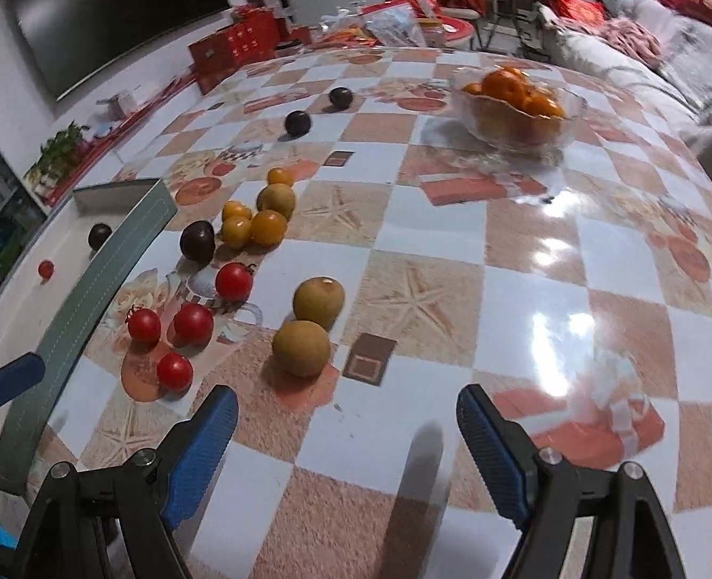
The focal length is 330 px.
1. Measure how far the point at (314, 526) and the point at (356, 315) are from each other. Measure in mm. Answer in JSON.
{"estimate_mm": 105}
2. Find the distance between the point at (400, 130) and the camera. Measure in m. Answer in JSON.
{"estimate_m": 0.275}
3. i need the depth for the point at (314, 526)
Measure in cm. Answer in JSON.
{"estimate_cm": 11.0}
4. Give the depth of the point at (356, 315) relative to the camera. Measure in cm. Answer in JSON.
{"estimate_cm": 16.8}
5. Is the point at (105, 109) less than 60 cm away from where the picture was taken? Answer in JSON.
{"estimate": false}
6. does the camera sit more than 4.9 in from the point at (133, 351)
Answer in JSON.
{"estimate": true}
